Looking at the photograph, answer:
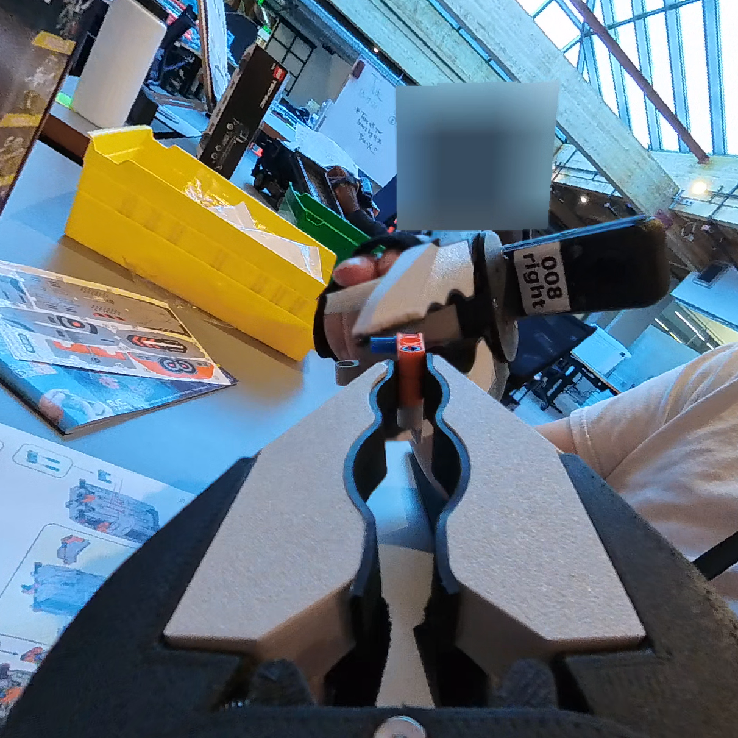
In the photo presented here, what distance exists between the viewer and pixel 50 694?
60 millimetres

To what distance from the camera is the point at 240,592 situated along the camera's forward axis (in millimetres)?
70

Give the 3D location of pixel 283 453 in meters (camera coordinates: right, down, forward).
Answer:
(-0.016, 0.017, 0.098)

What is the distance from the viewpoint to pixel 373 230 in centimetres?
118.5

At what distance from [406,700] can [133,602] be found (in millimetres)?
279

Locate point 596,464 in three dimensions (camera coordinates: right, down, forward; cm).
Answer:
(22.0, 9.2, 44.7)

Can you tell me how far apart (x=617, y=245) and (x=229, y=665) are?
250 mm

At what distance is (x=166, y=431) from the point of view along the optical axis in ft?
1.21

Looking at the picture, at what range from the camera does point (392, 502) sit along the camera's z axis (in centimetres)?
47.3

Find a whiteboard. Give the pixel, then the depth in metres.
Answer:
(361, 119), 3.701 metres

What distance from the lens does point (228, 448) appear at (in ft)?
1.28

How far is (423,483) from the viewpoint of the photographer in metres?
0.53

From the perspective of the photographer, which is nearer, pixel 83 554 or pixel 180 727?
pixel 180 727

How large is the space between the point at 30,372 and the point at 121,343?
0.10 m

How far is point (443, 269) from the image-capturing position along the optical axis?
20.2cm

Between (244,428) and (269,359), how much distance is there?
0.16m
